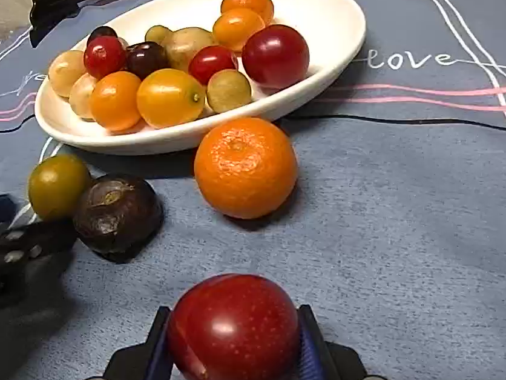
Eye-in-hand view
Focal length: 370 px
From the camera's view, the space between the yellow-green round fruit at x=58, y=180 and the round orange at x=246, y=166 lies on which side of the yellow-green round fruit at x=58, y=180, right or left? right
If a flash went off at the camera, which object would its light reach last, the glossy dark red plum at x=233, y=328 or the round orange at x=246, y=166? the round orange
To keep a tool well away from the glossy dark red plum, on which side of the yellow-green round fruit at x=58, y=180 should it wait, left or right in the image? left
With a gradient filter shading the lower part of the frame, which of the round orange at x=246, y=166 or the glossy dark red plum receives heavier shading? the glossy dark red plum
Would a student be correct in claiming the camera is closer to the glossy dark red plum than to the yellow-green round fruit at x=58, y=180? yes
